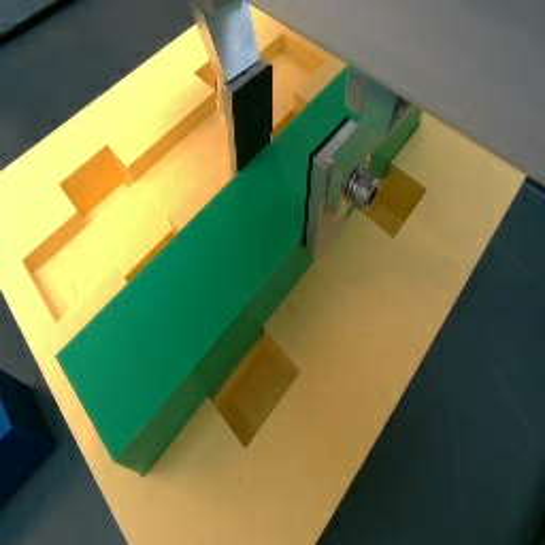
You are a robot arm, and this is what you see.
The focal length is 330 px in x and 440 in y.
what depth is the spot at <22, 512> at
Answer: approx. 17.3 cm
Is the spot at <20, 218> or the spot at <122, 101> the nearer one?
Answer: the spot at <20, 218>
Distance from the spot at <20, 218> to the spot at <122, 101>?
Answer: approx. 8.3 cm
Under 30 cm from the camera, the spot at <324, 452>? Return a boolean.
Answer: true
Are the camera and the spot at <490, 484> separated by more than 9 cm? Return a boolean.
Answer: true
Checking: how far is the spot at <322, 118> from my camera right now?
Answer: approx. 15.9 cm
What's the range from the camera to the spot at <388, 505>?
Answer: approx. 16.6 cm
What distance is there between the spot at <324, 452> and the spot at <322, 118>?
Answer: approx. 11.2 cm
